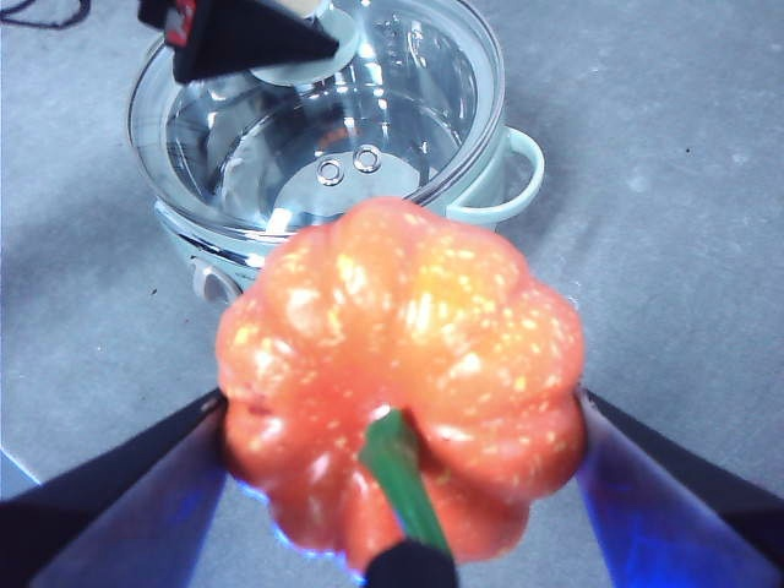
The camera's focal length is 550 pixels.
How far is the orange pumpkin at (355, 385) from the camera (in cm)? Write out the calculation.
Actual size ≈ 7.2 cm
Edge pixels: (226, 396), (581, 366)
Apparent size = √((581 - 226)² + (396 - 366)²) = 356 px
Depth = focal length · actual size / apparent size = 550 · 7.2 / 356 = 11.1 cm
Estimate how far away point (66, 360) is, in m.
0.43
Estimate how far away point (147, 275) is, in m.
0.46
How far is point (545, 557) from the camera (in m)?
0.34
